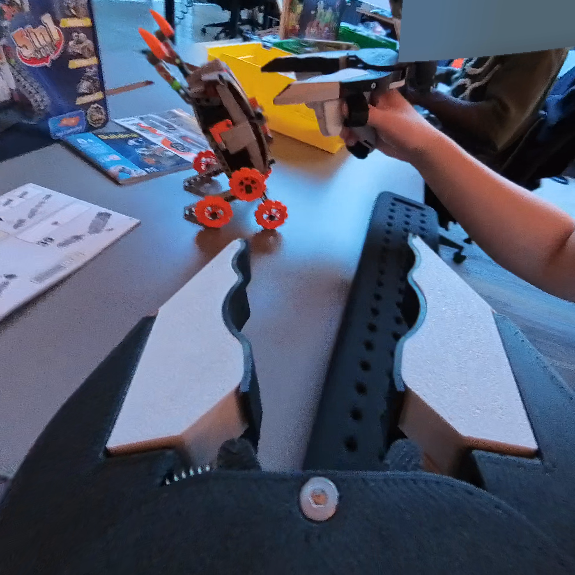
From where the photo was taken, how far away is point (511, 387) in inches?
2.61

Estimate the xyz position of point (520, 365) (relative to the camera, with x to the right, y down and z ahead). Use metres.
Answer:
(0.054, 0.018, 0.070)

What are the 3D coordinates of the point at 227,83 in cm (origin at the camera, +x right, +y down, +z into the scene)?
(-5.4, -19.5, 31.3)

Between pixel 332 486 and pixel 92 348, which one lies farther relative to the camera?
pixel 92 348

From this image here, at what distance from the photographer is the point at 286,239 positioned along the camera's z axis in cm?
40.4

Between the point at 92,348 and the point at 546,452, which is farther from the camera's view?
the point at 92,348

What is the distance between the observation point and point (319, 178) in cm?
53.6

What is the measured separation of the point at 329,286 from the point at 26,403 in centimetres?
25.3

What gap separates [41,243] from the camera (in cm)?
33.1

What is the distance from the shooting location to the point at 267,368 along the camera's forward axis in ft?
0.907

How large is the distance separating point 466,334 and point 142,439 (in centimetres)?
7.5

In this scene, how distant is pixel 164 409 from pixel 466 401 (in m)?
0.062

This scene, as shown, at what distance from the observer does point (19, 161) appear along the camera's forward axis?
0.417 metres

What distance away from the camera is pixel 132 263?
0.334 meters

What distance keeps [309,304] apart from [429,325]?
251 mm

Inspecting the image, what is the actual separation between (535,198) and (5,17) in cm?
58.7

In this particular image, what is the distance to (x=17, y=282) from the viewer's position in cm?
29.2

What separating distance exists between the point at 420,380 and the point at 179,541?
0.166 ft

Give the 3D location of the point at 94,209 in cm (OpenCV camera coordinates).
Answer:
(-20.0, -8.5, 37.8)

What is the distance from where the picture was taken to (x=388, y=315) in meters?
0.310
